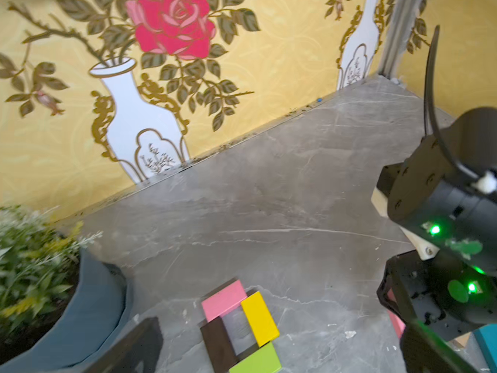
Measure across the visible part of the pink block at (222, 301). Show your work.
True size ≈ 6.1 cm
Endpoints: (204, 313), (243, 289)
Size in the image = √((243 - 204)² + (313 - 289)²) = 46 px
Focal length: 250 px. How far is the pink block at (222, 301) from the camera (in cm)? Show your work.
Depth = focal length · true size / size in the image = 250 · 6.1 / 46 = 33.2 cm
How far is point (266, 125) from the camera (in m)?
0.605
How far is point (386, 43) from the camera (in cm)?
69.1
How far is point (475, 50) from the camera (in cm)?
55.4
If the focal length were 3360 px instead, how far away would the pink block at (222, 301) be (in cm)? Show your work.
Depth = focal length · true size / size in the image = 3360 · 6.1 / 46 = 445.6 cm
